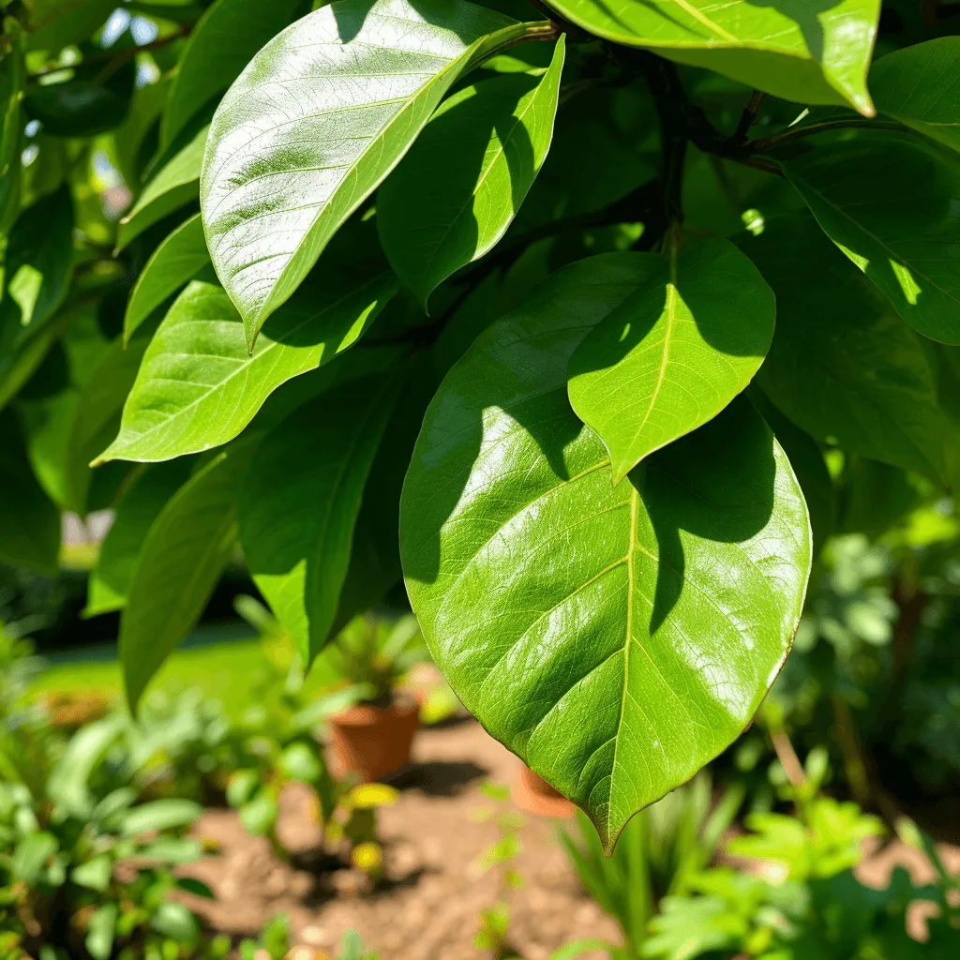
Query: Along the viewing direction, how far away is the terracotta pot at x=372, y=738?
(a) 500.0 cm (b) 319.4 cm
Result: (b)
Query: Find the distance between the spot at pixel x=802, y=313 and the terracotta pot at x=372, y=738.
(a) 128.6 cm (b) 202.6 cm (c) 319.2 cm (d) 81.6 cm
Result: (b)
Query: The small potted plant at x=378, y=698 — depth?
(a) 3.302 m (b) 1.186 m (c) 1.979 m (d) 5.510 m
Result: (a)
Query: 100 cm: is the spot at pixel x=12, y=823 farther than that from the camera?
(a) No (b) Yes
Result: (b)
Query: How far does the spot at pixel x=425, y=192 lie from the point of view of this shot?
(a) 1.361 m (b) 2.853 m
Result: (a)
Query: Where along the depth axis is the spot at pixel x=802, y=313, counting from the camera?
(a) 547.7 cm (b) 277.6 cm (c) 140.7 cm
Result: (c)
